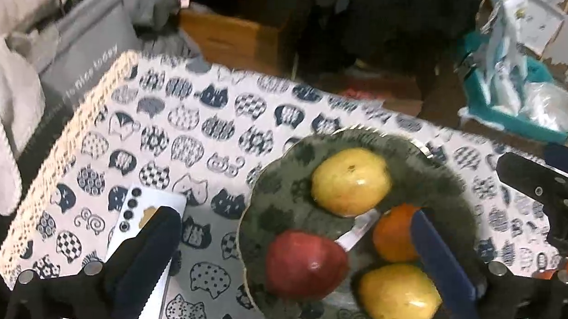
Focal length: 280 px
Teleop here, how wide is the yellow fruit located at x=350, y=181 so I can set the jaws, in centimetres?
That'd be about 8.0 cm.
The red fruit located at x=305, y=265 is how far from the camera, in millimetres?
Looks like 206 mm.
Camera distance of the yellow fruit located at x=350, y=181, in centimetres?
Close to 25.7 cm.
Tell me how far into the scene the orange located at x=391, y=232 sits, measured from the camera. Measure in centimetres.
About 23.9 cm.
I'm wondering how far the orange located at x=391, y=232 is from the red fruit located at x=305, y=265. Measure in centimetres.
Approximately 9.0 cm.
